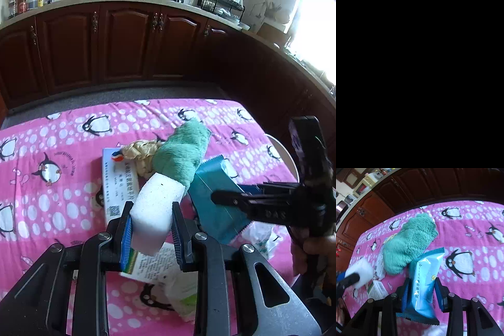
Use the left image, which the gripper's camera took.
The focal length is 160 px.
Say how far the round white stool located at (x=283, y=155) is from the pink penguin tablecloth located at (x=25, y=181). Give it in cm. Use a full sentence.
The estimated distance from the pink penguin tablecloth located at (x=25, y=181) to the round white stool located at (x=283, y=155) is 81.1 cm.
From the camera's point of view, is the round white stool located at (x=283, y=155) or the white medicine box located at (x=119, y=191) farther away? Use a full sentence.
In this photo, of the white medicine box located at (x=119, y=191) and the round white stool located at (x=283, y=155), the more distant one is the round white stool.
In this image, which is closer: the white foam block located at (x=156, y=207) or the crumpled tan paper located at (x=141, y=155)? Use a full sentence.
Of the white foam block located at (x=156, y=207) and the crumpled tan paper located at (x=141, y=155), nearest the camera position is the white foam block.
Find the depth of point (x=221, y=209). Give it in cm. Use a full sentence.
The distance from the camera to point (x=221, y=209) comes out to 19.1 cm.
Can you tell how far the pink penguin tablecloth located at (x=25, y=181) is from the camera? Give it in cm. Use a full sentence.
The distance from the camera to the pink penguin tablecloth located at (x=25, y=181) comes out to 16.8 cm.
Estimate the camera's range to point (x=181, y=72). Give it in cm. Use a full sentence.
The photo places point (x=181, y=72) at a depth of 124.7 cm.
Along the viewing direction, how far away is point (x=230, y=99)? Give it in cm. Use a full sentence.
The distance from the camera to point (x=230, y=99) is 143.0 cm.
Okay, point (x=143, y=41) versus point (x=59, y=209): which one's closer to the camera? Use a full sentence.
Of point (x=143, y=41) and point (x=59, y=209), the shallower in depth is point (x=59, y=209).
